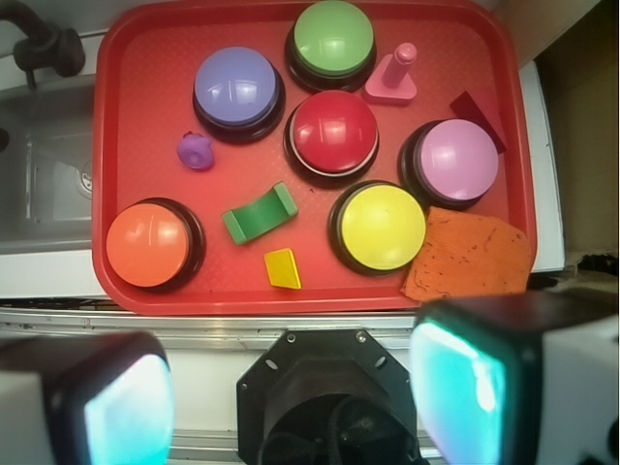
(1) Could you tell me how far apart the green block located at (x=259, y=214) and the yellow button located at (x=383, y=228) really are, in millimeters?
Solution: Somewhere around 109mm.
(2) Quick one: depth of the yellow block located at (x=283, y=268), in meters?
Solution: About 0.259m from the camera.
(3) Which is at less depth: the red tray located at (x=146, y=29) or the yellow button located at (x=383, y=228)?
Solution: Looks like the yellow button.
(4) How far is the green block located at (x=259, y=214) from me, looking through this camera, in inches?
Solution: Depth: 11.3in.
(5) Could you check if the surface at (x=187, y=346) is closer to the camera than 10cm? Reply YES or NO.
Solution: NO.
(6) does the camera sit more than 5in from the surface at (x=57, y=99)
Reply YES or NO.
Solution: YES.
